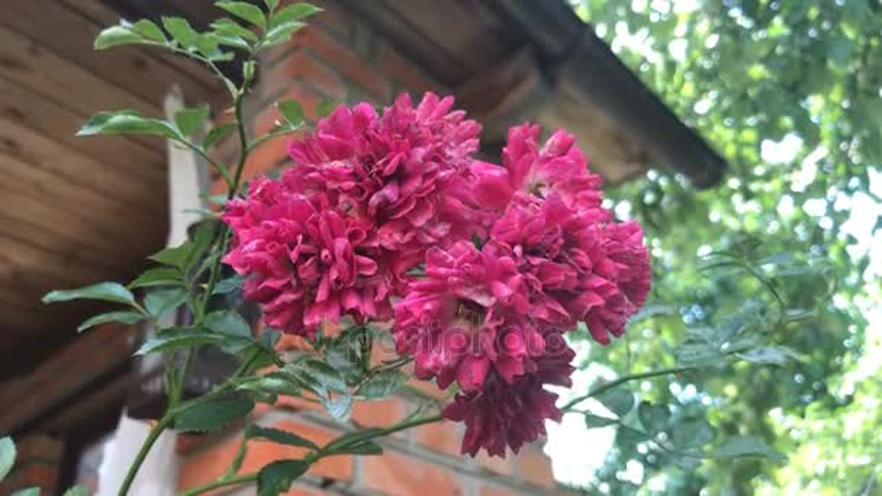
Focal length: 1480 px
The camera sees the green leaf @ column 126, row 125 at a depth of 58.6 cm.
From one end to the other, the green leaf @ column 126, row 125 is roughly 3.6 cm.
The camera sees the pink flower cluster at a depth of 51.1 cm.
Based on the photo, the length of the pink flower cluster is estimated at 14.0 cm.
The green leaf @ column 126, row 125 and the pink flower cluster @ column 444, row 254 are 15.4 cm apart.
